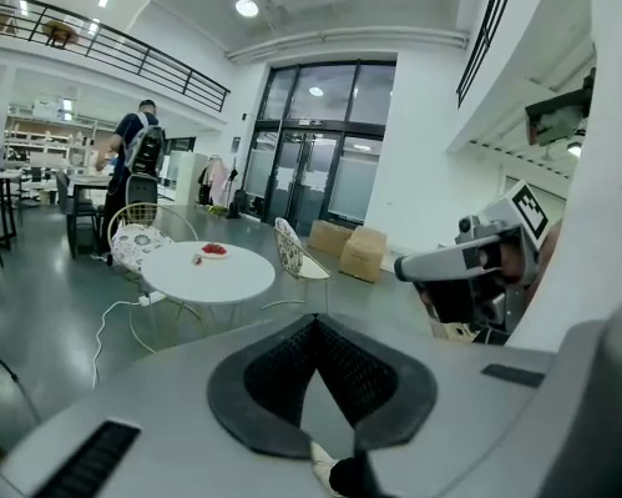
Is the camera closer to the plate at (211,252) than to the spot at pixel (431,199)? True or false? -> true
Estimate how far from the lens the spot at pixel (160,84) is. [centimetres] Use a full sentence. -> The spot at pixel (160,84) appears at a camera distance of 245.8 cm.
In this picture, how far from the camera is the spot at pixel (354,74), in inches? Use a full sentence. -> The spot at pixel (354,74) has a depth from the camera of 121.1 in.
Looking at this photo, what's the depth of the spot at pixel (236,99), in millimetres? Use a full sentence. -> From where the picture was taken, the spot at pixel (236,99) is about 3876 mm away.
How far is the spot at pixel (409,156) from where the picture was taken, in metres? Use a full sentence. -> Measured from the camera, the spot at pixel (409,156) is 2.867 m away.
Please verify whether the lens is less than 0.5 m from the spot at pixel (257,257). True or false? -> false
